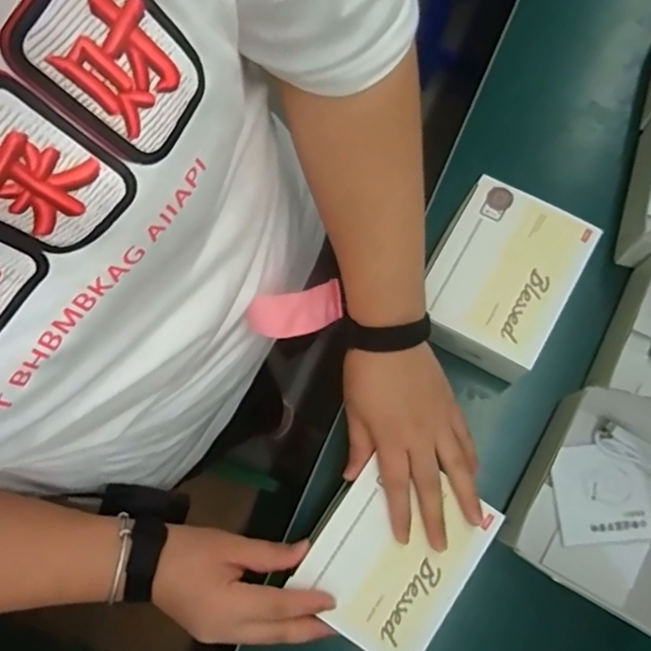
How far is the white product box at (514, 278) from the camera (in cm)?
51.5
